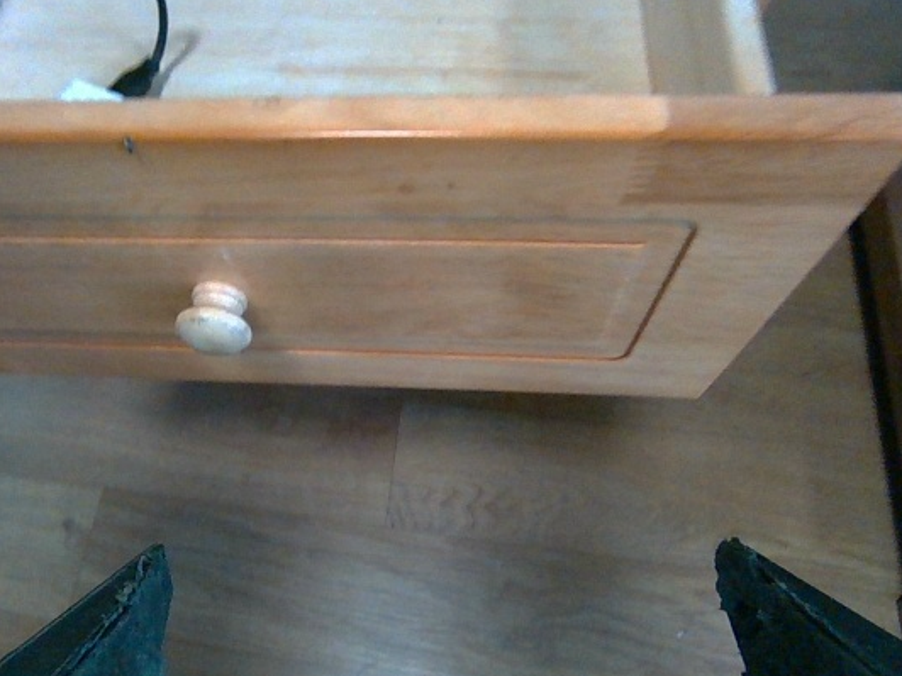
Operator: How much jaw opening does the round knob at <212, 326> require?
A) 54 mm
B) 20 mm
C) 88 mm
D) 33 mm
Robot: B
